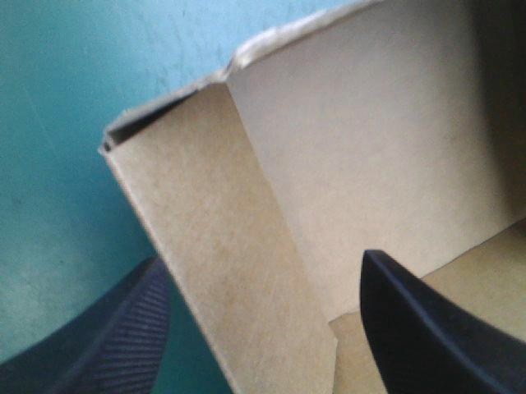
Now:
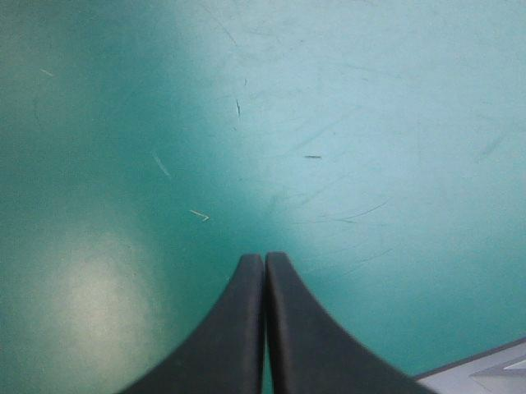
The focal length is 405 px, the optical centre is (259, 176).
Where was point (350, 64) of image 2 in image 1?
out of view
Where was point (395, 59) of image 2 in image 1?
out of view
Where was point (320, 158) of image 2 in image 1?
out of view
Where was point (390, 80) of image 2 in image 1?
out of view
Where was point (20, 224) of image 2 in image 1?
out of view
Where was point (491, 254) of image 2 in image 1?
out of view
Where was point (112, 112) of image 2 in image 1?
out of view
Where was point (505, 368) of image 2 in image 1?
out of view
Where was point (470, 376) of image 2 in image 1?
out of view
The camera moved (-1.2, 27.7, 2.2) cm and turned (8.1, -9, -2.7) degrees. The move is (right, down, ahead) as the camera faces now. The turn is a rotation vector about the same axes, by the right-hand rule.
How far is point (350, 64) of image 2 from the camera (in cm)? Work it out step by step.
Same point in image 1: out of view, so can't triangulate
Depth by eye ≈ 22.9 cm
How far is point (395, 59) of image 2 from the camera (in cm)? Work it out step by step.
Same point in image 1: out of view, so can't triangulate
Depth by eye ≈ 22.9 cm
